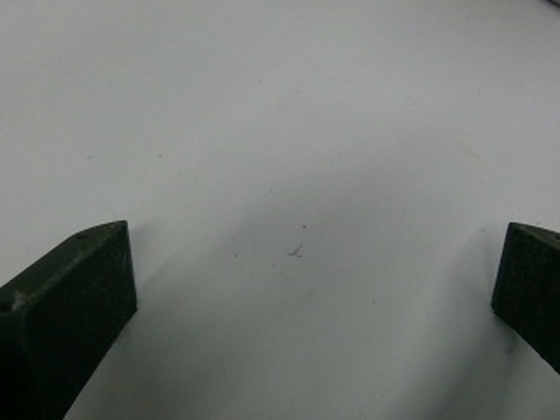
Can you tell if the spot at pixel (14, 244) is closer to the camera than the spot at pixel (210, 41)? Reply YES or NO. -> YES
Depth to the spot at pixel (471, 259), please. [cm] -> About 10.4 cm from the camera.
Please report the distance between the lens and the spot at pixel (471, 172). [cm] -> Approximately 11.7 cm.
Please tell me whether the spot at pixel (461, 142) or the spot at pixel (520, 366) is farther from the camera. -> The spot at pixel (461, 142), by depth.
